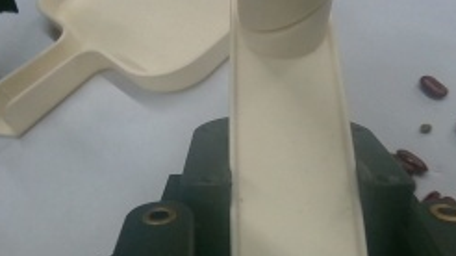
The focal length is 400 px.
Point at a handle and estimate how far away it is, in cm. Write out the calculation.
Position in the image: (13, 104)
Endpoints: (24, 68), (52, 109)
Size in the image = √((52 − 24)² + (109 − 68)²) = 50 px
True size ≈ 3.2 cm
Depth = focal length × true size / size in the image = 400 × 3.2 / 50 = 25.6 cm
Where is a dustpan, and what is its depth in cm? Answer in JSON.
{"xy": [136, 10], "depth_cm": 29.4}
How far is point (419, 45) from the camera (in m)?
0.220
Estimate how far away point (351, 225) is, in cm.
7.9
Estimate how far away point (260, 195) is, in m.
0.082
